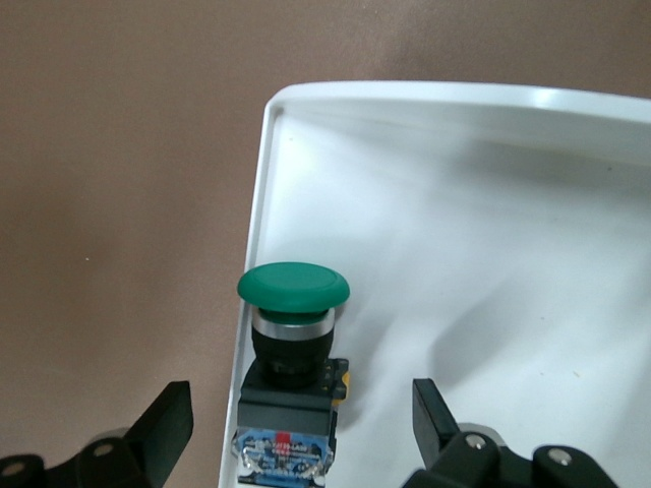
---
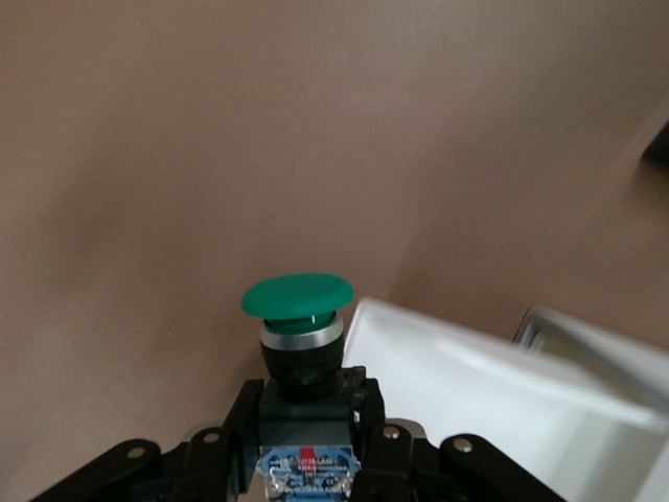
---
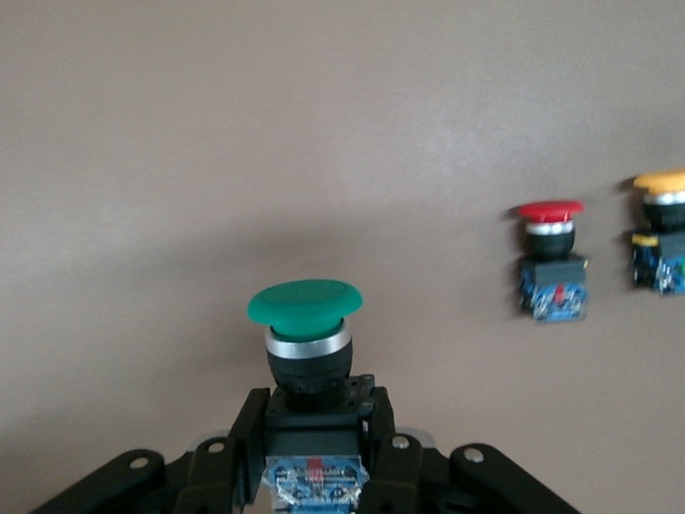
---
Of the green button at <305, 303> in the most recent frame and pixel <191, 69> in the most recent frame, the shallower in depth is the green button at <305, 303> in the most recent frame.
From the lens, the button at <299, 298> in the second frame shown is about 13.2 cm away.
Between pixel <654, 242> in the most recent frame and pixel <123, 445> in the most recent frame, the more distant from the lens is pixel <123, 445> in the most recent frame.
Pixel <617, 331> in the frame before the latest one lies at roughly 32.1 cm from the camera.
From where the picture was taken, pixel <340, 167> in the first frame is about 16.5 cm away.
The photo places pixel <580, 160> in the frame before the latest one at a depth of 29.8 cm.
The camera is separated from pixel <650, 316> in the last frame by 29.3 cm.
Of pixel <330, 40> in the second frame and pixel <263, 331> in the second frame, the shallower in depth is pixel <263, 331> in the second frame.
